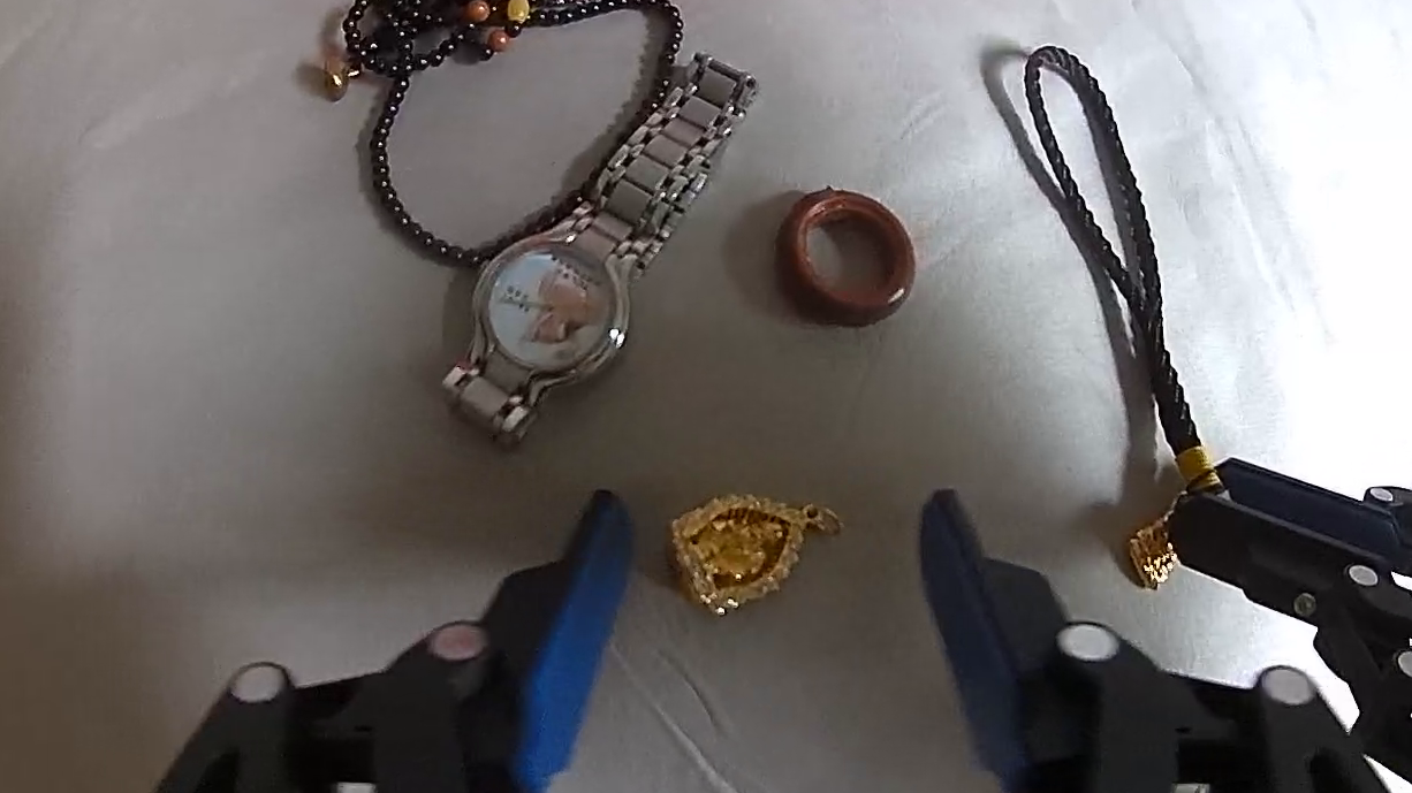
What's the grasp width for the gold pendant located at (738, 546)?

Approximately 0.018 metres.

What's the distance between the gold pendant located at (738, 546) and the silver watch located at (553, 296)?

Around 0.058 metres.

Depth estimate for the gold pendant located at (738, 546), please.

The camera is 0.124 metres from the gold pendant located at (738, 546).

